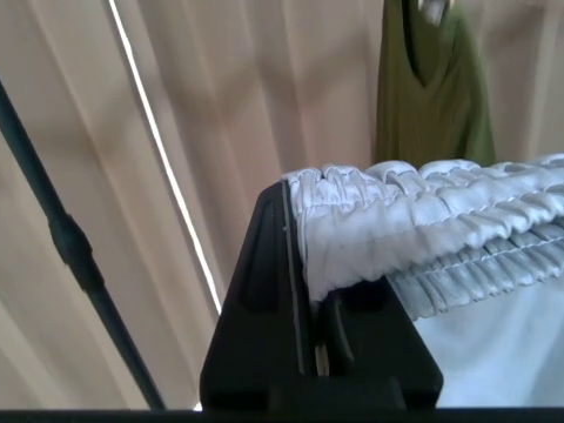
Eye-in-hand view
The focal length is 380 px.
Point 287,55 — depth?
=> The distance between the lens and point 287,55 is 0.532 metres.
Let me check the distance from point 91,186 to point 344,94.
=> The vector from point 91,186 to point 344,94 has a length of 0.395 metres.
Point 91,186 and point 212,306: which one is nearer to the camera?
=> Comparing point 91,186 and point 212,306, the smaller distance from the camera belongs to point 91,186.
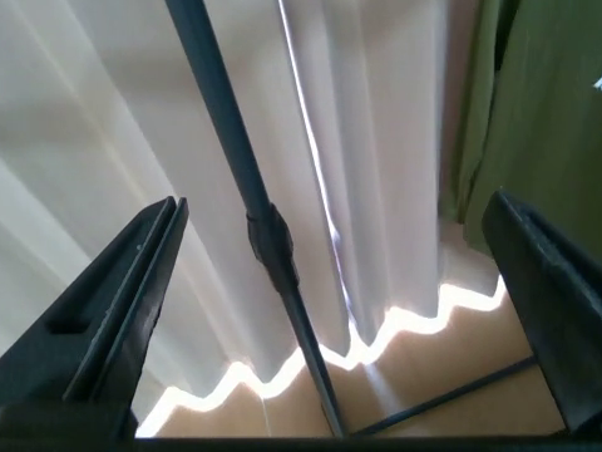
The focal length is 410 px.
Point 538,62 — depth?
=> The distance between the lens and point 538,62 is 0.452 metres.
Let me check the distance from point 349,397 to point 538,62.
=> The vector from point 349,397 to point 538,62 has a length of 0.747 metres.
Point 368,143 and point 445,332: which one is nearer to the camera?
=> Comparing point 368,143 and point 445,332, the smaller distance from the camera belongs to point 368,143.
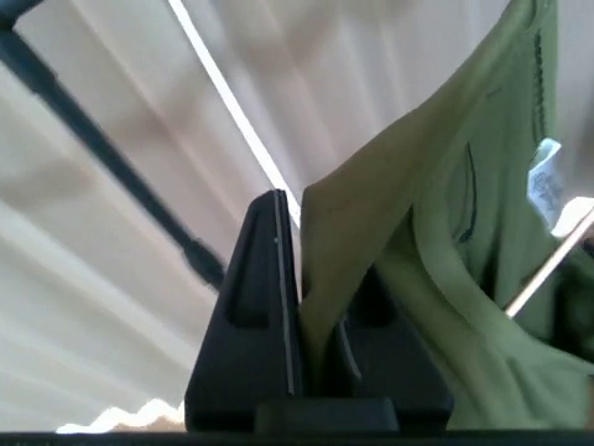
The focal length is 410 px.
Point 188,361 — depth?
=> The distance between the lens and point 188,361 is 0.767 metres.
Let me check the distance from point 173,356 to point 197,321.
=> The vector from point 173,356 to point 197,321 has a length of 0.099 metres.
Point 337,144 and point 99,186: which one is nearer to the camera?
=> Comparing point 337,144 and point 99,186, the smaller distance from the camera belongs to point 99,186.
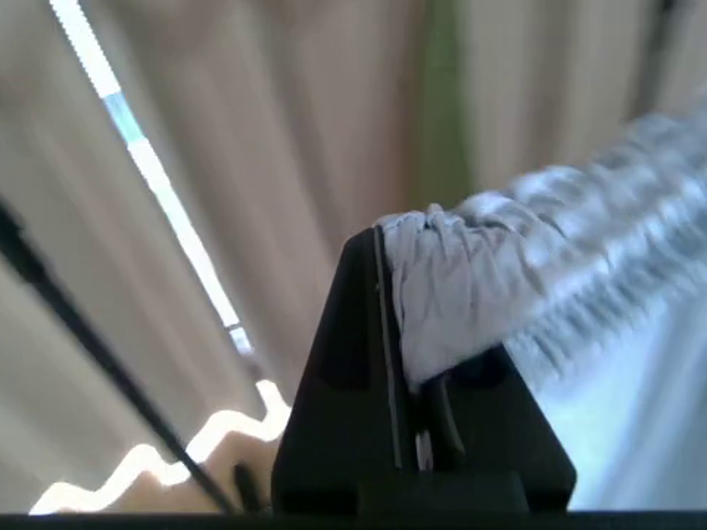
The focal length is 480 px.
Point 13,122 — depth?
=> The distance between the lens and point 13,122 is 0.493 metres.
Let me check the distance from point 13,122 to point 405,117.
=> The vector from point 13,122 to point 405,117 has a length of 0.549 metres.
Point 301,321 and point 52,119: which one is nearer to the camera?
=> Comparing point 301,321 and point 52,119, the smaller distance from the camera belongs to point 52,119.
